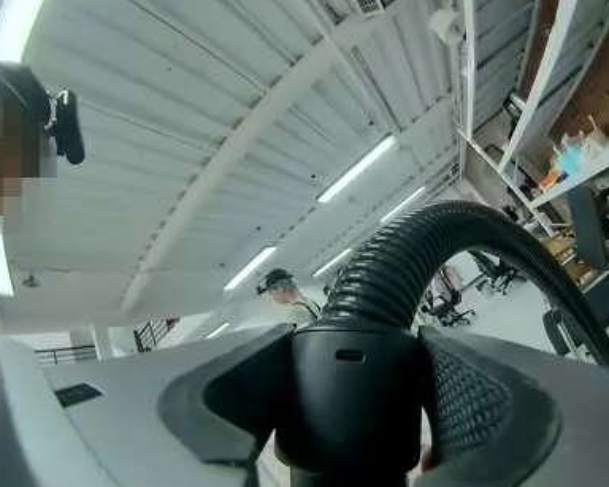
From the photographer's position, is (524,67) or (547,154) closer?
(524,67)

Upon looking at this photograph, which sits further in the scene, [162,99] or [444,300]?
[444,300]

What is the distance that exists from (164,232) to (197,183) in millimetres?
822

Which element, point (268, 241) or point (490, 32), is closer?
point (490, 32)

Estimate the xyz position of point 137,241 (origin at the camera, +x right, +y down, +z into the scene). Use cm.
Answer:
(-199.8, 3.1, 269.5)

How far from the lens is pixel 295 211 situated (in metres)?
3.866

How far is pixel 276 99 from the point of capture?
1750mm

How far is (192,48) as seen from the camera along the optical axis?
4.096 feet

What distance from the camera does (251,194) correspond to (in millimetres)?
2959

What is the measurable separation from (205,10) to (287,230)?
3505 millimetres

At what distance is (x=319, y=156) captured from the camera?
114.04 inches

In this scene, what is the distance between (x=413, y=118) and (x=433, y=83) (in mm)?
617

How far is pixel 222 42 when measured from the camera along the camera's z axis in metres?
1.288

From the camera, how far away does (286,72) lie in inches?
66.42

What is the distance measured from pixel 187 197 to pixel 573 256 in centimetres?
327.6

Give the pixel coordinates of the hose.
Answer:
(441, 243)

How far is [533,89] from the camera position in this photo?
606 mm

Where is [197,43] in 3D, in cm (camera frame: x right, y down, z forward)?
(-77.2, -125.8, 123.3)
